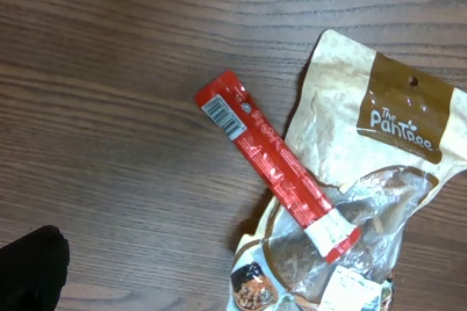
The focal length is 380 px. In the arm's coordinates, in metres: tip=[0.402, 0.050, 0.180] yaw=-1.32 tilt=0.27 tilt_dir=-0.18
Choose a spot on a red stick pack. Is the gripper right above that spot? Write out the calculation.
Red stick pack: pixel (223, 98)
Spot straight below the gripper: (233, 110)
Offset right in the picture: about -0.007 m
Offset up in the picture: about 0.009 m
Picture right, in the arm's axes = (cos(yaw), sin(yaw)) = (cos(-1.32), sin(-1.32)) = (0.248, -0.969)
Picture up, in the arm's axes = (-sin(yaw), cos(yaw)) = (0.969, 0.248)
Move = offset right * picture right + offset up * picture up = -0.007 * (0.248, -0.969) + 0.009 * (0.969, 0.248) = (0.007, 0.009) m
Goal = tip + move = (0.402, 0.050) + (0.007, 0.009) = (0.409, 0.059) m
Distance to move = sqrt(0.007^2 + 0.009^2) = 0.011 m
Lined up (within 0.02 m)? 0.011 < 0.02, so yes
